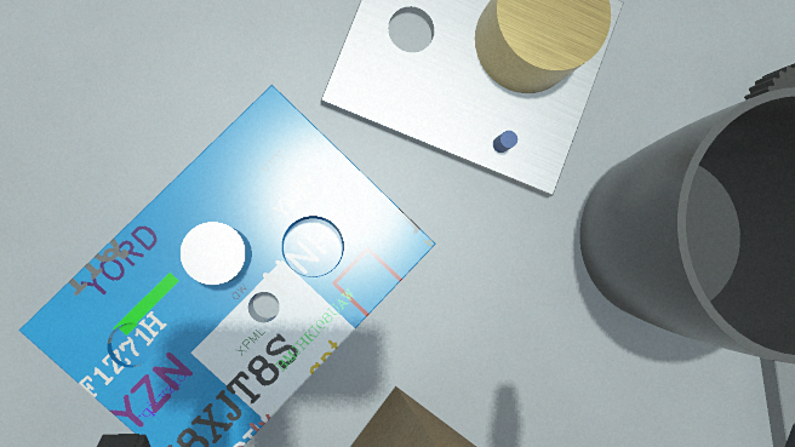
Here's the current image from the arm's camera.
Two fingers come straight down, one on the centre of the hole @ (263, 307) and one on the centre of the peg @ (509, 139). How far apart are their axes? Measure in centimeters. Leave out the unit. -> 11
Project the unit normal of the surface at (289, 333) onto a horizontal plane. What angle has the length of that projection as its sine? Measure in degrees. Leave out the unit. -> 0
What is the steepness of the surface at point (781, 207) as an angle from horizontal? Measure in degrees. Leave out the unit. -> 86
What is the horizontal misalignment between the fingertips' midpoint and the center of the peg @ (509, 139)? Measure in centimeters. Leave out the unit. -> 10
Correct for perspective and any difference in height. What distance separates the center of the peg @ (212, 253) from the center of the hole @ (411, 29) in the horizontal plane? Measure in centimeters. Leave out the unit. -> 11
